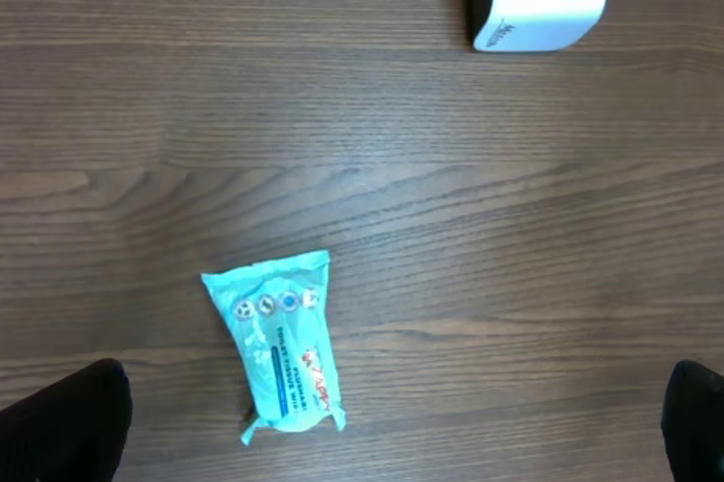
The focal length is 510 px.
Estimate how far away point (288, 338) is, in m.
0.344
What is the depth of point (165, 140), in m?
0.359
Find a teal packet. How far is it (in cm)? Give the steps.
Location: (269, 294)
Edges: (265, 263), (298, 431)
Apparent size = sqrt((298 - 265)^2 + (431 - 263)^2) = 171 px
Physical size ≈ 11.7 cm
Distance from the camera = focal length * physical size / apparent size = 510 * 11.7 / 171 = 34.9 cm
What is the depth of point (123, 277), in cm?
35.0
